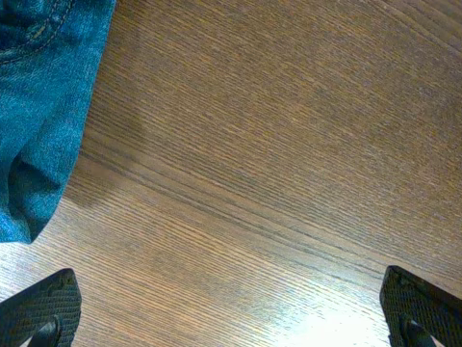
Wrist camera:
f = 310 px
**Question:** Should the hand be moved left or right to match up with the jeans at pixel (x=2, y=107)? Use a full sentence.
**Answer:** To center on the jeans at pixel (x=2, y=107), the arm must translate left.

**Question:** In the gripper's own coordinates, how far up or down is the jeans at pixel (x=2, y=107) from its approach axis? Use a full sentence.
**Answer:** Measured in the wrist cam image, the jeans at pixel (x=2, y=107)'s vertical distance from the end effector's aim line is 36 mm up.

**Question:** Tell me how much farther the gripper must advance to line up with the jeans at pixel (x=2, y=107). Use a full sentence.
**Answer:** Projected onto the approach axis, the distance from the fingertips to the jeans at pixel (x=2, y=107) comes to 74 mm.

